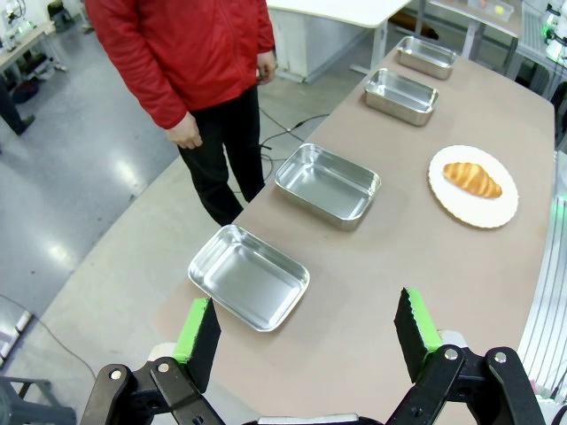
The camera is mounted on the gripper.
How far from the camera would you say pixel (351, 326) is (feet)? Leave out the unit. 1.7
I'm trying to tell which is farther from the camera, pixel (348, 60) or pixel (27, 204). pixel (348, 60)
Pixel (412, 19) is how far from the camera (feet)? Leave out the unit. 8.6
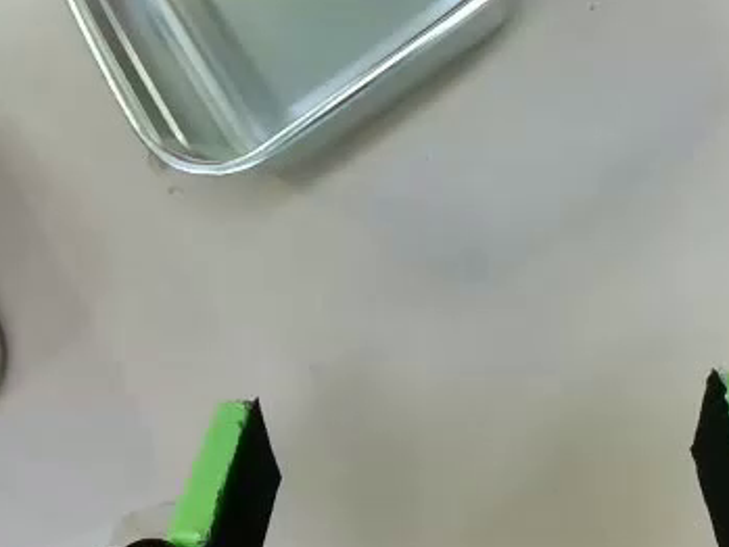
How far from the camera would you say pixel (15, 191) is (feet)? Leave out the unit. 0.9
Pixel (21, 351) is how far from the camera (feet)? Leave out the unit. 0.9
